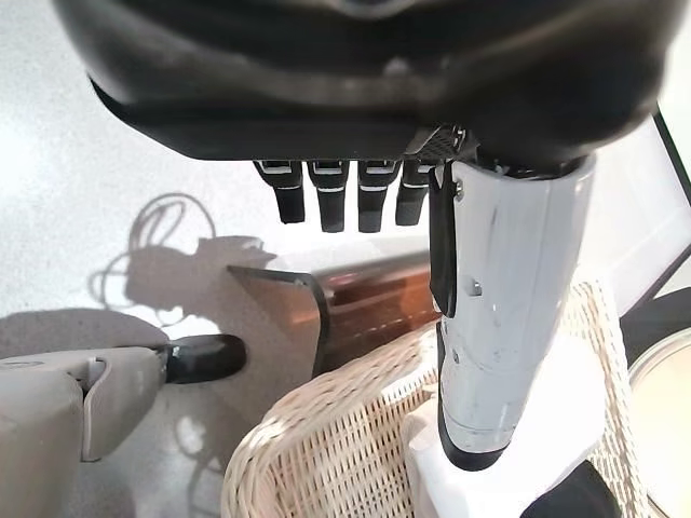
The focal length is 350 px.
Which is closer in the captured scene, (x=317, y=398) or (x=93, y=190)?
(x=317, y=398)

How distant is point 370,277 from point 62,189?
0.495m

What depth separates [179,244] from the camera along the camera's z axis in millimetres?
544

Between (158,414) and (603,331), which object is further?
(158,414)

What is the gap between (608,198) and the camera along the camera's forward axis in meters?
1.200

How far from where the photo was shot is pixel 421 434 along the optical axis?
0.663 feet

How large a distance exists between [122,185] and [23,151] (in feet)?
0.409

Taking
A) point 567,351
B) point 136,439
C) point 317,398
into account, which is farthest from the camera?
point 136,439

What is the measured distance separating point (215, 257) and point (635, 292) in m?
1.363

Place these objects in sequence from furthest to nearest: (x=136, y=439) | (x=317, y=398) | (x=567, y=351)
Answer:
(x=136, y=439) → (x=567, y=351) → (x=317, y=398)

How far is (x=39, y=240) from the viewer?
47.0cm

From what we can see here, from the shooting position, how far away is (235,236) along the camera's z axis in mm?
584

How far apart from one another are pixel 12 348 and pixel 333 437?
18.83 inches

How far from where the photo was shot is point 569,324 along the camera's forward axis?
0.270 metres

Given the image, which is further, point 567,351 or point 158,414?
point 158,414

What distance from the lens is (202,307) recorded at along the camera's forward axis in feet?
1.786

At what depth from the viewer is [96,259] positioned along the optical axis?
1.622ft

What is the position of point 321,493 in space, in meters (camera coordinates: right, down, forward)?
(-0.021, 0.152, 0.219)

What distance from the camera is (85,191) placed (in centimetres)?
50.1

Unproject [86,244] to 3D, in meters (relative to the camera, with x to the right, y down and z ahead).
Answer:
(-0.379, -0.012, 0.492)

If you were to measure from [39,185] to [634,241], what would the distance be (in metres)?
1.632

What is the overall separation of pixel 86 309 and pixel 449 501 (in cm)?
51.9

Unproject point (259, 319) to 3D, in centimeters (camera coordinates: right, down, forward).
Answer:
(-15.8, 11.1, 57.8)
